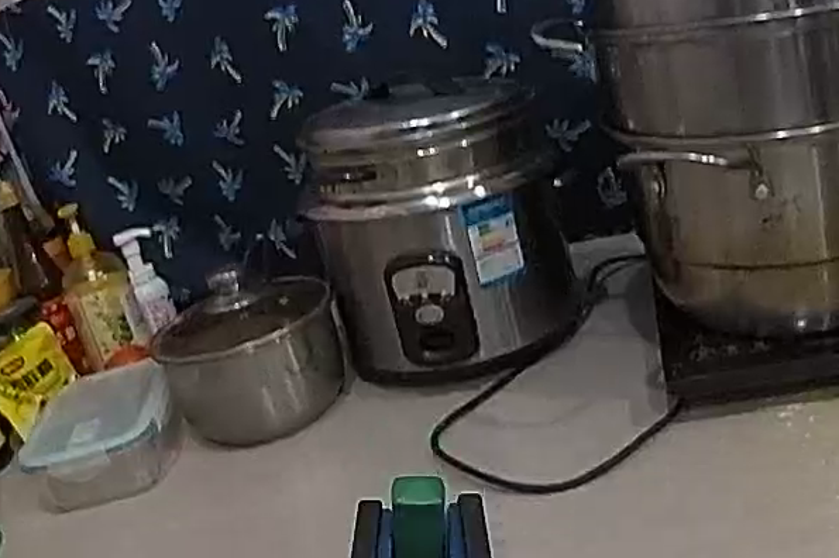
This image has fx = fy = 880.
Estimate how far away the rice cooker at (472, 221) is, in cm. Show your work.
True size ≈ 22.2 cm
Edge pixels: (323, 258), (554, 201)
Size in pixels = √((554 − 323)² + (258 − 201)²) = 238 px
Distance from the camera = focal length × true size ÷ size in pixels = 880 × 22.2 ÷ 238 = 82.1 cm
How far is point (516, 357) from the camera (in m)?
0.819
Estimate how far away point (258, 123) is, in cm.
107.1
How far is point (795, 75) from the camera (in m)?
0.553
